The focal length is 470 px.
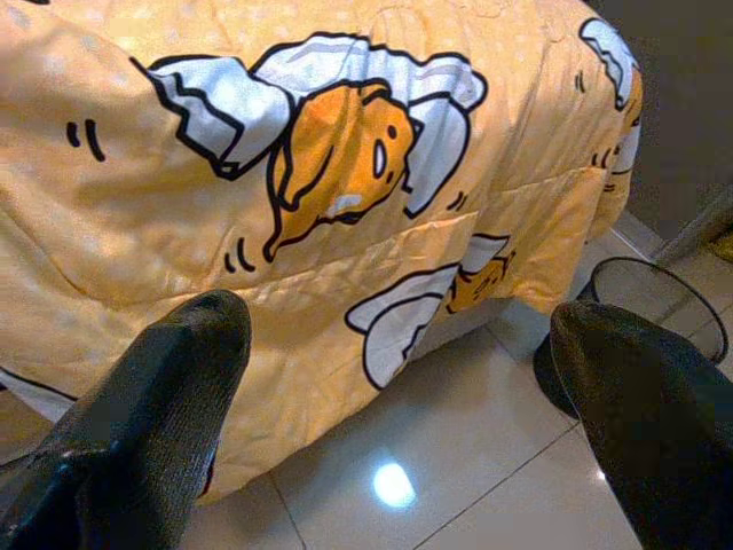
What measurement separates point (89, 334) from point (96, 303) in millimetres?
23

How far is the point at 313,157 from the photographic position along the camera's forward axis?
1.184 ft

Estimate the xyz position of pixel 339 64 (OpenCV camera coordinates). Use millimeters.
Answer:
(-21, -167, 378)

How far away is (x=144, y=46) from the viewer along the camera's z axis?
314mm

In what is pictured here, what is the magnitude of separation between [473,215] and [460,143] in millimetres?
87

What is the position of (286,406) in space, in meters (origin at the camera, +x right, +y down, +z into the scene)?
(-0.079, 0.136, 0.465)

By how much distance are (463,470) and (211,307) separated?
84.8cm

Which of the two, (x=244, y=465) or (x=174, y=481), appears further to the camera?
(x=244, y=465)

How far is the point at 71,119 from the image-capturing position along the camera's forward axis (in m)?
0.268

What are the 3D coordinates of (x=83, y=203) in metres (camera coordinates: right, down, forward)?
(-0.177, -0.042, 0.291)

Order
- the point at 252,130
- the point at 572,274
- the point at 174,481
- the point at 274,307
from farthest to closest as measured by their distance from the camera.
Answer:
the point at 572,274 → the point at 274,307 → the point at 252,130 → the point at 174,481

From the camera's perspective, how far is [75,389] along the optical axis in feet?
1.039

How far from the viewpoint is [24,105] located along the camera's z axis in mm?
256

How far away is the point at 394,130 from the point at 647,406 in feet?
1.203

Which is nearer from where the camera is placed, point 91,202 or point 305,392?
point 91,202

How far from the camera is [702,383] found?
66 mm

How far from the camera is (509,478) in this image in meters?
0.841

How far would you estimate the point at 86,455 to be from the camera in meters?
0.054

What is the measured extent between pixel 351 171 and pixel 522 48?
262 millimetres

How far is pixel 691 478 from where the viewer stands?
6.4 centimetres

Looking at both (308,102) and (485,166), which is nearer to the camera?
(308,102)

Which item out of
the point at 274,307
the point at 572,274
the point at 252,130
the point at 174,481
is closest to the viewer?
the point at 174,481

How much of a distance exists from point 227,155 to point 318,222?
0.326 feet
